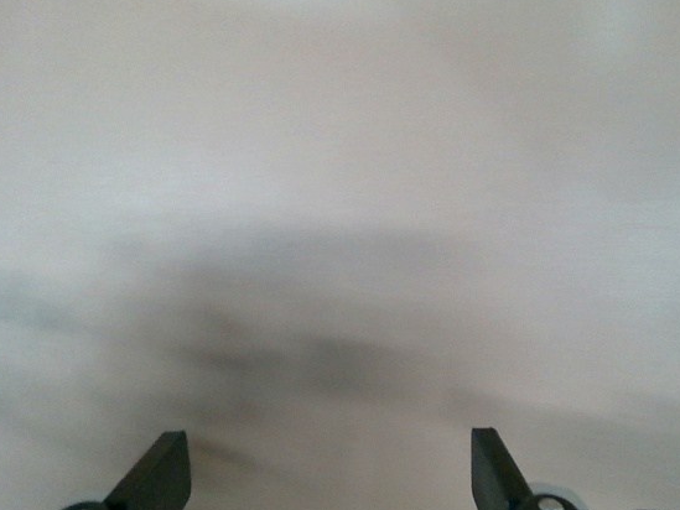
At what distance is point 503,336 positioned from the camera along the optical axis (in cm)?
24.9

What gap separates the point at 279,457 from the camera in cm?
29.0

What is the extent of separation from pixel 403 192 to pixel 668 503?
20.5 cm

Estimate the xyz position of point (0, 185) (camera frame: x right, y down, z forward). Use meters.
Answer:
(-0.242, -0.050, 0.351)

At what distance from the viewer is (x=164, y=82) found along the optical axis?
0.31 metres

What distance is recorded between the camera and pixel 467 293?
0.25 m

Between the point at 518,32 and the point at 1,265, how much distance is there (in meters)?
0.37

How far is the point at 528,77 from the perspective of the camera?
24.1 cm

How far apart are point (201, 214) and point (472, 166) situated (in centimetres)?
16.5

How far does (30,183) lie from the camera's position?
34.3 centimetres

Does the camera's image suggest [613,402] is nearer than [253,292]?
Yes

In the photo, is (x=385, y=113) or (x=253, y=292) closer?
(x=385, y=113)

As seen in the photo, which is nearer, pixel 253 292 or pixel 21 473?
pixel 253 292

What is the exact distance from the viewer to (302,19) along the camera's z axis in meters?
0.28

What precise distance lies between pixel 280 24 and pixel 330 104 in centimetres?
5.7

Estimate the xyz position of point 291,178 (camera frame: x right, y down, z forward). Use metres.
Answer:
(-0.028, -0.044, 0.281)

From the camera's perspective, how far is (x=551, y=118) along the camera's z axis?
0.782 feet

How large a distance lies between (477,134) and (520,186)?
0.04 meters

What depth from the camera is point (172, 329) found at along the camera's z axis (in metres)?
0.31

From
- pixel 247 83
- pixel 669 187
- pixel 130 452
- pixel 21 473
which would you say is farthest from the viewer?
pixel 21 473

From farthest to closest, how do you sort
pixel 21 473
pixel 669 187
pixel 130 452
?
1. pixel 21 473
2. pixel 130 452
3. pixel 669 187

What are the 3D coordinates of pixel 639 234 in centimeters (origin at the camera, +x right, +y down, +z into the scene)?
(14.8, -1.0, 22.8)

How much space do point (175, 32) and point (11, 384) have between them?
27.5 cm
